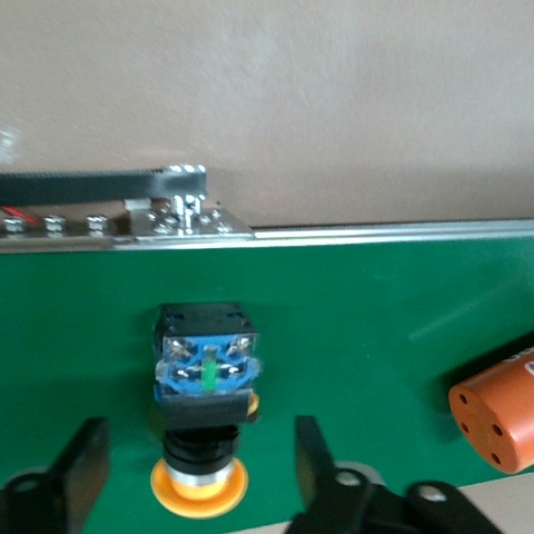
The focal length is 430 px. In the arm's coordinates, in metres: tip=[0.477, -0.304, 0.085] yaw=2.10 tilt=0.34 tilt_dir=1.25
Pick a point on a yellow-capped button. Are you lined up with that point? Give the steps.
Yellow-capped button: pixel (204, 378)
Going straight down, the gripper lands at: (201, 431)
Error right in the picture ≈ 0.002 m
Error up in the picture ≈ 0.024 m
Picture right, in the arm's axes = (cos(yaw), sin(yaw)) = (cos(2.10), sin(2.10)) = (-0.505, 0.863)
Picture up, in the arm's axes = (-sin(yaw), cos(yaw)) = (-0.863, -0.505)
Move = error right * picture right + error up * picture up = 0.002 * (-0.505, 0.863) + 0.024 * (-0.863, -0.505) = (-0.022, -0.010) m
Target = tip + move = (0.477, -0.304) + (-0.022, -0.010) = (0.455, -0.314) m
Length of the move = sqrt((-0.022)^2 + (-0.010)^2) = 0.024 m
Lined up (within 0.02 m)? 0.024 >= 0.02, so no
